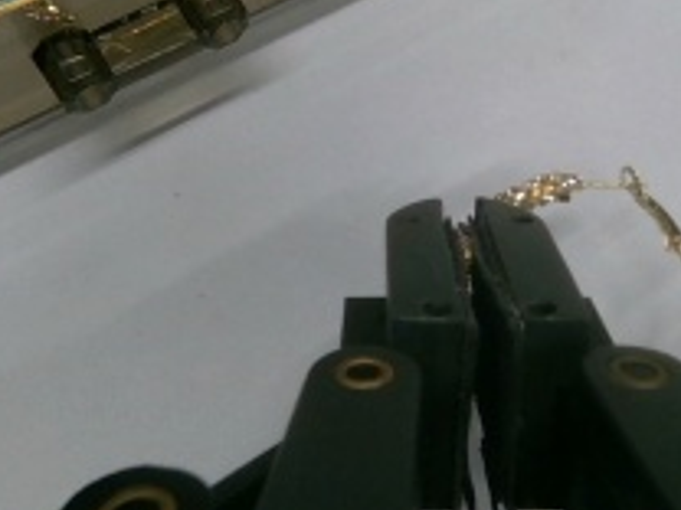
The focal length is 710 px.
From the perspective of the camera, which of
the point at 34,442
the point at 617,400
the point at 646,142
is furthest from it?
the point at 646,142

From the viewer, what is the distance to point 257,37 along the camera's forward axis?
0.143 metres

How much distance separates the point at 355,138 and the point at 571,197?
0.042 metres

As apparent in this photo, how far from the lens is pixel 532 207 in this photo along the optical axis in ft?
0.425

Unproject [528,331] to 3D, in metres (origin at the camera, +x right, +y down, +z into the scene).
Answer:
(0.020, 0.008, 0.075)

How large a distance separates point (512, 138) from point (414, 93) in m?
0.021

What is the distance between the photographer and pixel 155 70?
127 millimetres

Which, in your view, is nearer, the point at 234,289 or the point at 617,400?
the point at 617,400

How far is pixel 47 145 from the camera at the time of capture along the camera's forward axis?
0.437 ft

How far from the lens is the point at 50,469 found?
0.372 ft

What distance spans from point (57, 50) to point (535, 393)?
0.299ft

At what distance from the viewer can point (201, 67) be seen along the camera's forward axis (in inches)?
5.51

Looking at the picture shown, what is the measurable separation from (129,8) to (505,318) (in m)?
0.084

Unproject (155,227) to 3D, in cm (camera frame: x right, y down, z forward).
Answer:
(-3.2, -0.5, 12.8)

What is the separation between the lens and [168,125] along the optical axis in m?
0.135

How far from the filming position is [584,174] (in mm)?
133

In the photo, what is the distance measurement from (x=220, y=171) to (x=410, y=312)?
0.065 m

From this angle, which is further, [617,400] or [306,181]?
[306,181]

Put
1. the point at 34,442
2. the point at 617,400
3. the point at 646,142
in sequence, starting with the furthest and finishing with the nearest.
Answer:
the point at 646,142 → the point at 34,442 → the point at 617,400

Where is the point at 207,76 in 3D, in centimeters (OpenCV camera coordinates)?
(-2.6, -3.5, 13.9)

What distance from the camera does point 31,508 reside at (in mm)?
111

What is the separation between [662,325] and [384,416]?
77 mm
